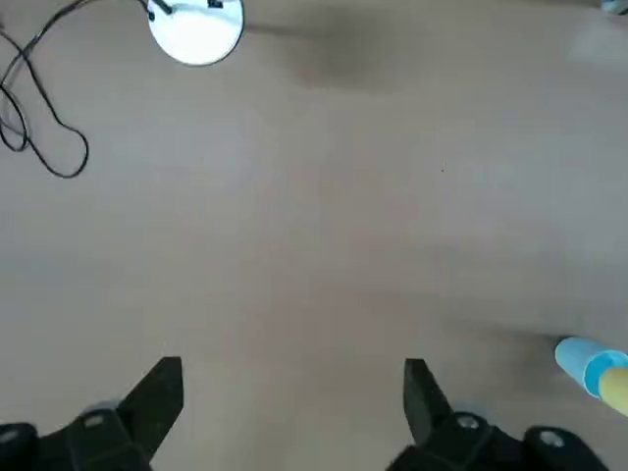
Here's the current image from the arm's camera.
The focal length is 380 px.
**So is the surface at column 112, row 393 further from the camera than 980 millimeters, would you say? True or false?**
False

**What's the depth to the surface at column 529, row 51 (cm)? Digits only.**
56.8

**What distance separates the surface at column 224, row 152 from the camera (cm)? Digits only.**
58.7

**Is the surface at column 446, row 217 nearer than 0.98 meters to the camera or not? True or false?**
True

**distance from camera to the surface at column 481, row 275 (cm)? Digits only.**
60.7

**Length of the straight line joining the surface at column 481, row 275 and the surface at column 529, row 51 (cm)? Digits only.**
34.7

